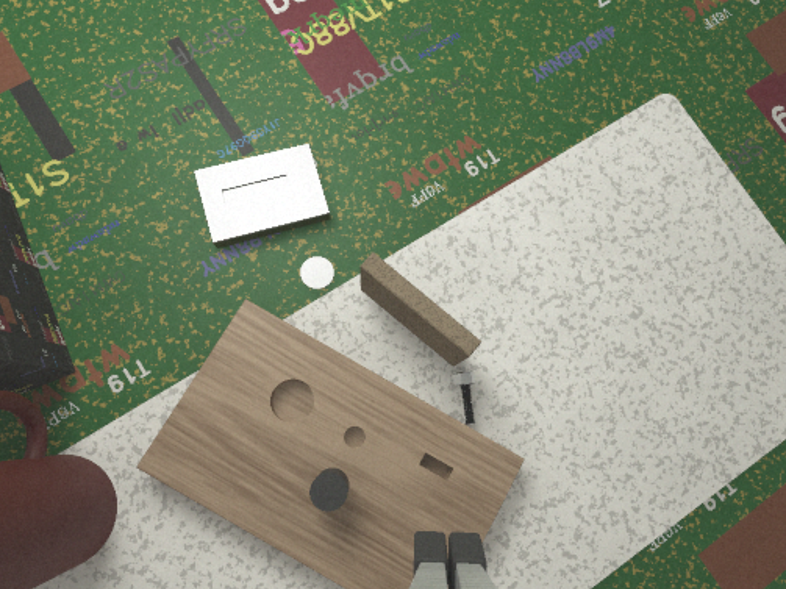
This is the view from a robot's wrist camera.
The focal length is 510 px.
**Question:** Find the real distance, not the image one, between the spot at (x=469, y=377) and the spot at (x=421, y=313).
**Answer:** 6.6 cm

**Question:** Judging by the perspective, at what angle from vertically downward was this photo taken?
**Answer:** 14 degrees

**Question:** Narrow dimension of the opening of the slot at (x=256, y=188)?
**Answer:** 1.1 cm

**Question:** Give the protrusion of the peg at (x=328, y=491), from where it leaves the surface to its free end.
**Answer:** 2.8 cm

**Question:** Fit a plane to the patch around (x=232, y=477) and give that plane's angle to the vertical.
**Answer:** 90 degrees

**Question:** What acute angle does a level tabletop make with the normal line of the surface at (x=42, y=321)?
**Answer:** 0 degrees

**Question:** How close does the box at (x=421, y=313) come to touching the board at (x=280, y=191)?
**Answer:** 5.2 cm

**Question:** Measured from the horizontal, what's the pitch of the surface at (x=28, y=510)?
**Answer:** 90 degrees

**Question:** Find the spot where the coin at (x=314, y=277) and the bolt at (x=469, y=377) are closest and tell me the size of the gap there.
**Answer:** 10.5 cm

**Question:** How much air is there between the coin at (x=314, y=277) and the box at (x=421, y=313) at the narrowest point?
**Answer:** 2.1 cm

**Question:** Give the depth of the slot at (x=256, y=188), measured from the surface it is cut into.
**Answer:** 0.3 cm

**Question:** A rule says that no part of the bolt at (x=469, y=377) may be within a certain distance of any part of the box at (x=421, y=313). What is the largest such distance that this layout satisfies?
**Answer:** 0.5 cm

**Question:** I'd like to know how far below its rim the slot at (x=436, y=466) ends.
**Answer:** 1.0 cm

